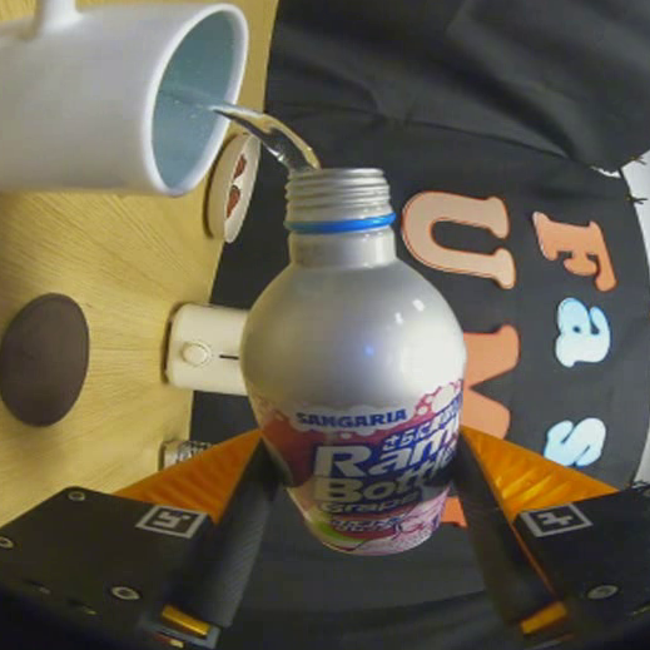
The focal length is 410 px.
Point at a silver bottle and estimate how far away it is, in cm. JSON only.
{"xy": [351, 331], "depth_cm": 9.2}
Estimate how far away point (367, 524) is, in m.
0.11
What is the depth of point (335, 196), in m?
0.10
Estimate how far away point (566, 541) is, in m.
0.06
